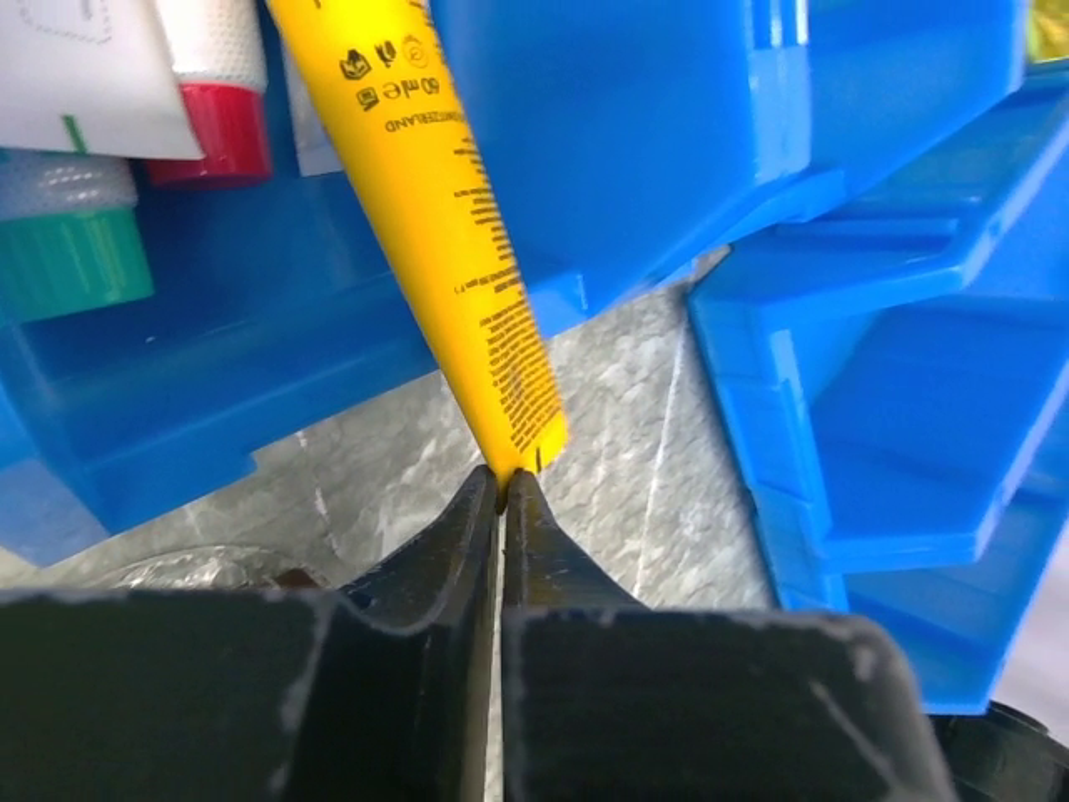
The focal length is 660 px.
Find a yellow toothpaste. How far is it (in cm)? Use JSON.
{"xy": [369, 59], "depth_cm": 11.7}
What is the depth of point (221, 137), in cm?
14.1
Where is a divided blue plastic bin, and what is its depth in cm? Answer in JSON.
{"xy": [886, 338], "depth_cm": 42.2}
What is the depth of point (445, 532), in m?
0.10
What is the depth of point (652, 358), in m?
0.30
